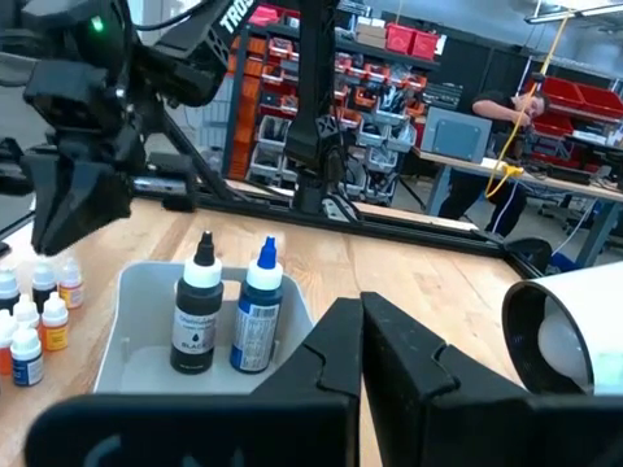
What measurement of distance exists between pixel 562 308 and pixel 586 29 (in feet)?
16.740

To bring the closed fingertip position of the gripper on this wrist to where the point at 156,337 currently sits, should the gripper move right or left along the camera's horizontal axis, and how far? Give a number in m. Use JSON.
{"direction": "left", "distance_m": 0.124}

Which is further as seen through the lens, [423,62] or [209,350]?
[423,62]

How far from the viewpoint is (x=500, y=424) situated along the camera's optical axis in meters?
0.040

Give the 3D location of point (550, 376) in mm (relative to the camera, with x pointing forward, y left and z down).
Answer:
(341, -197, 118)

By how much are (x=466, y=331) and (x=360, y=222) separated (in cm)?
27.7

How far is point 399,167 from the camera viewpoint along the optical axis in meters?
2.272

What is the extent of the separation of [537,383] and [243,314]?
9.80 inches

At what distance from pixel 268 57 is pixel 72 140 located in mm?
2053

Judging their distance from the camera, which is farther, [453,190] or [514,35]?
[514,35]

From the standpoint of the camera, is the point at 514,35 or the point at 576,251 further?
the point at 514,35

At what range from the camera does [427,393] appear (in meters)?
0.060

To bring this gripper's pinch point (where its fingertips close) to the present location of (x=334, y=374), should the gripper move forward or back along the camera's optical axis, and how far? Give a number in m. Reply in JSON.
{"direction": "back", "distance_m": 0.044}

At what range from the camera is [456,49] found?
3448 millimetres

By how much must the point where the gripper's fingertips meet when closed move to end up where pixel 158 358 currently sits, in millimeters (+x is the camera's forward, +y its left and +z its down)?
(203, 125, 73)

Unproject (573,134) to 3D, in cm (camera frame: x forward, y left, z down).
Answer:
(356.9, -223.9, -85.0)

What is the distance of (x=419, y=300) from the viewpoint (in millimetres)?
542

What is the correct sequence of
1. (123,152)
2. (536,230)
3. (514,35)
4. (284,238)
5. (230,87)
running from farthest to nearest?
(514,35) → (536,230) → (230,87) → (284,238) → (123,152)

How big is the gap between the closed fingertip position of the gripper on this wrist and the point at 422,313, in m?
0.429

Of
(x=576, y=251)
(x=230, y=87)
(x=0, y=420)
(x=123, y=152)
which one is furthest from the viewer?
(x=576, y=251)

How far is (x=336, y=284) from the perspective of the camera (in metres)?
0.537

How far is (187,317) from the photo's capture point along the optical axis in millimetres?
290

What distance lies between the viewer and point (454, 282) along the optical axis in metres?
0.614

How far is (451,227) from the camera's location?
80.1cm

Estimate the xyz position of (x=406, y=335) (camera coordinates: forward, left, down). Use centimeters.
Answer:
(7.9, -1.8, 1.9)

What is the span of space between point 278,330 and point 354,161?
1.992 m

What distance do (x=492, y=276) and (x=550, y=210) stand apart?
444.0 centimetres
